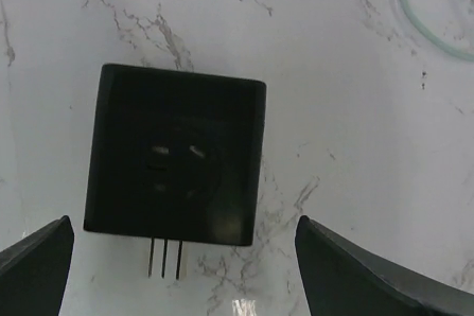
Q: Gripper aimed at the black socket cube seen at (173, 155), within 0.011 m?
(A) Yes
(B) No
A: (B) No
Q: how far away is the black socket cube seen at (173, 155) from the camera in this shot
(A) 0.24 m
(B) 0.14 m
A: (B) 0.14 m
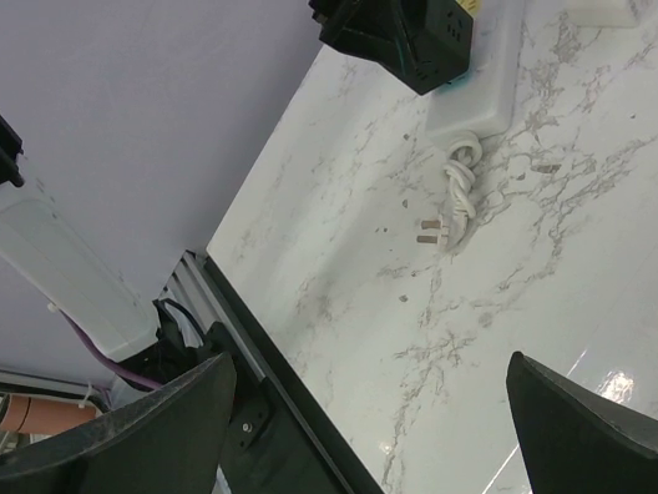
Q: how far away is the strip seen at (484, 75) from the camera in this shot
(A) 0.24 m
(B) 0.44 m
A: (B) 0.44 m
